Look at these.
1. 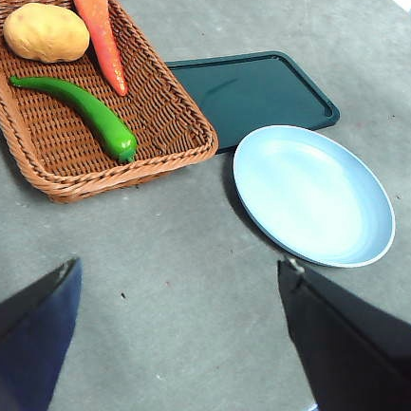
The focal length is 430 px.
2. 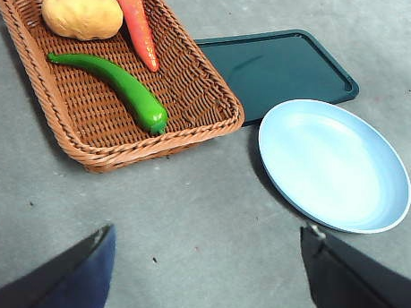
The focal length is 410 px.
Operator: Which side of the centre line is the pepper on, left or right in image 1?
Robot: left
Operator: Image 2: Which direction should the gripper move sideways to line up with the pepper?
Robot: left
